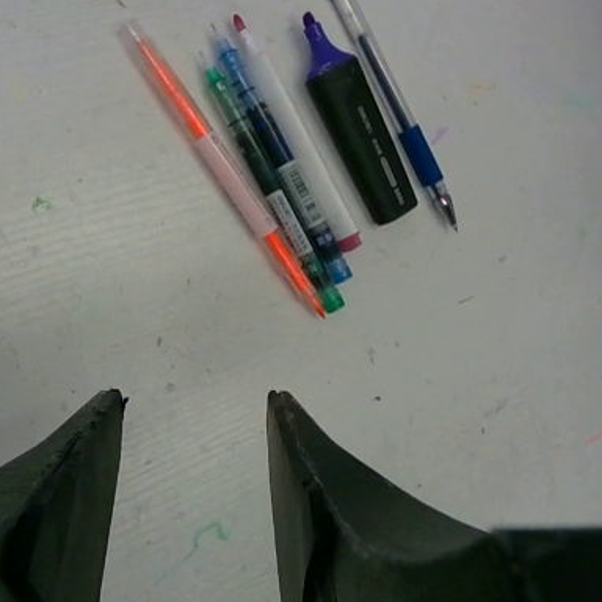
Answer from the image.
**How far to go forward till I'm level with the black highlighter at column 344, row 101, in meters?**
approximately 0.161 meters

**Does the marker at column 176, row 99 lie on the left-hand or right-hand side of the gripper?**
left

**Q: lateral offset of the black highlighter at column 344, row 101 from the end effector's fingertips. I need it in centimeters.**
right 5.6 centimeters

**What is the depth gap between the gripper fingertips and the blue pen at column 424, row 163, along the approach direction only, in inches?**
approximately 6.3 inches

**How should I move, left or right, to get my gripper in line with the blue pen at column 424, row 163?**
right

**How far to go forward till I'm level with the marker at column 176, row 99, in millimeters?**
approximately 143 millimeters

